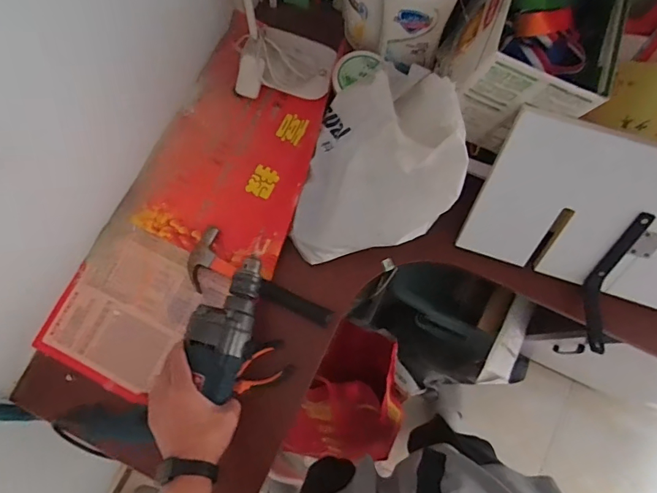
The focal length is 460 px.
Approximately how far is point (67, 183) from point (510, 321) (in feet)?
3.276

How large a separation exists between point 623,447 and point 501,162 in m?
1.225

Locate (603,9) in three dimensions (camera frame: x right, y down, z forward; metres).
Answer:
(0.354, -0.305, 0.592)

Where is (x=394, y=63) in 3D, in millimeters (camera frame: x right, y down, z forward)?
(106, -292, 736)

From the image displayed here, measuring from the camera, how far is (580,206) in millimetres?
634

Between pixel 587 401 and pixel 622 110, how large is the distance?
1.051 meters

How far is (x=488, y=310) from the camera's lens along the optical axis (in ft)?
3.553

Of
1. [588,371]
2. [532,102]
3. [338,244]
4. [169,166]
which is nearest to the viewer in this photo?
[532,102]

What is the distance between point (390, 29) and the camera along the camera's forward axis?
0.692m

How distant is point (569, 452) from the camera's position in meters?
1.424

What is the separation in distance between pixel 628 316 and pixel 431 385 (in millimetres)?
765

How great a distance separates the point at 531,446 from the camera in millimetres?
1439

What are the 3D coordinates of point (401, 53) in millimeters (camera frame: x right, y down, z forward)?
(114, -302, 719)

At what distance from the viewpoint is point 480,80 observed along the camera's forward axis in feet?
1.826

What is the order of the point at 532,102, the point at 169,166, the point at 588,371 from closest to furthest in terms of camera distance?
the point at 532,102, the point at 169,166, the point at 588,371

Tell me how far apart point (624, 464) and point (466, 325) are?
74.0 centimetres

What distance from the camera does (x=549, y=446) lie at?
4.709ft

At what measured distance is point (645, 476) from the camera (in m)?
1.360

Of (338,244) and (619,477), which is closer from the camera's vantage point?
(338,244)

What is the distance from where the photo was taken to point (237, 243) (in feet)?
2.441

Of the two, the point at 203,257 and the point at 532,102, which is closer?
the point at 532,102

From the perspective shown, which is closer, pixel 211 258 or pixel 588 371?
pixel 211 258

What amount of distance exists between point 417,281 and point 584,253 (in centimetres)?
57.0
